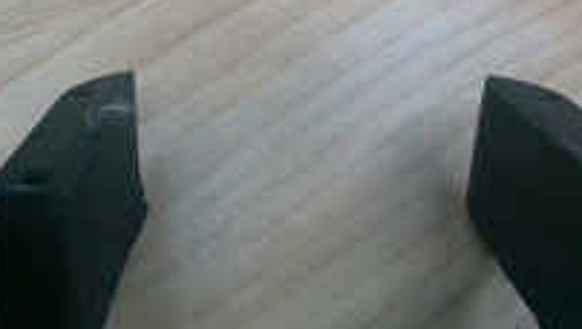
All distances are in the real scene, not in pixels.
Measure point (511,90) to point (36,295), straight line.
About 65 mm.
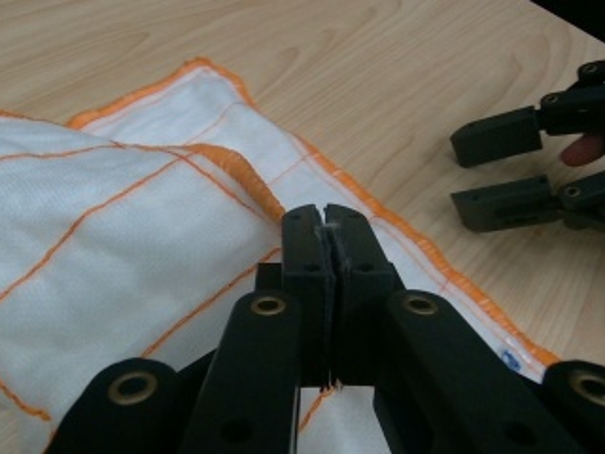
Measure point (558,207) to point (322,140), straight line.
About 113 mm.
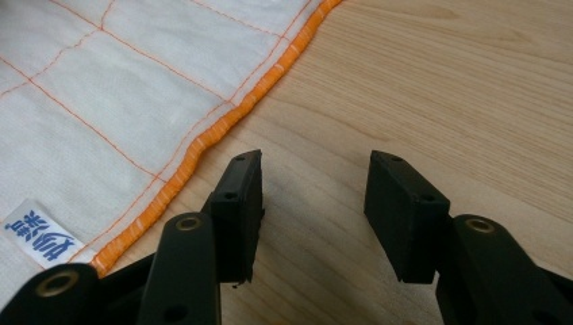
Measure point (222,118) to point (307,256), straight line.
About 66 mm.
